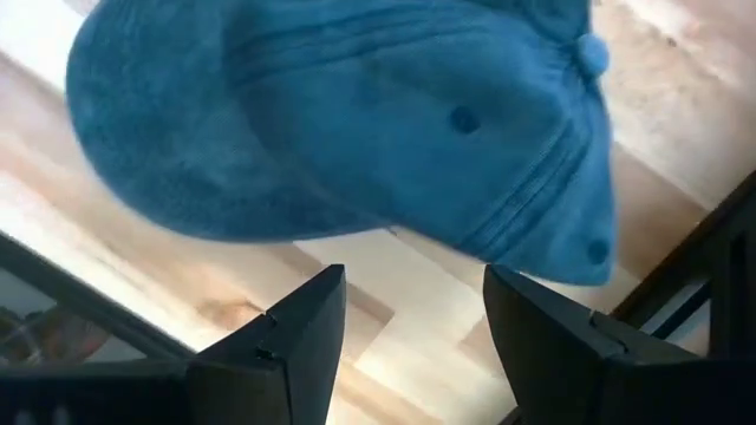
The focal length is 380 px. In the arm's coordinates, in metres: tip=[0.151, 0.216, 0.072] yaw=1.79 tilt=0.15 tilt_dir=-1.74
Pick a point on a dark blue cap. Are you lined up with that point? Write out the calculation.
Dark blue cap: at (289, 119)
Where the gripper would land: (424, 248)
Error right in the picture: about -0.045 m
Error up in the picture: about 0.042 m
Picture right, in the arm's axes = (cos(yaw), sin(yaw)) = (cos(1.79), sin(1.79)) = (-0.217, 0.976)
Picture up, in the arm's axes = (-sin(yaw), cos(yaw)) = (-0.976, -0.217)
Move = error right * picture right + error up * picture up = -0.045 * (-0.217, 0.976) + 0.042 * (-0.976, -0.217) = (-0.031, -0.053) m
Target = tip + move = (0.151, 0.216) + (-0.031, -0.053) = (0.120, 0.163) m
Distance to move = sqrt((-0.031)^2 + (-0.053)^2) = 0.061 m
Lined up (within 0.02 m)? 0.061 >= 0.02, so no
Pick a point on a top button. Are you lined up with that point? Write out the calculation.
Top button: at (592, 52)
Where the gripper would land: (424, 248)
Error right in the picture: about 0.061 m
Error up in the picture: about 0.066 m
Picture right, in the arm's axes = (cos(yaw), sin(yaw)) = (cos(1.79), sin(1.79)) = (-0.217, 0.976)
Picture up, in the arm's axes = (-sin(yaw), cos(yaw)) = (-0.976, -0.217)
Move = error right * picture right + error up * picture up = 0.061 * (-0.217, 0.976) + 0.066 * (-0.976, -0.217) = (-0.078, 0.045) m
Target = tip + move = (0.151, 0.216) + (-0.078, 0.045) = (0.073, 0.261) m
Distance to move = sqrt((-0.078)^2 + 0.045^2) = 0.090 m
Lined up (within 0.02 m)? 0.090 >= 0.02, so no
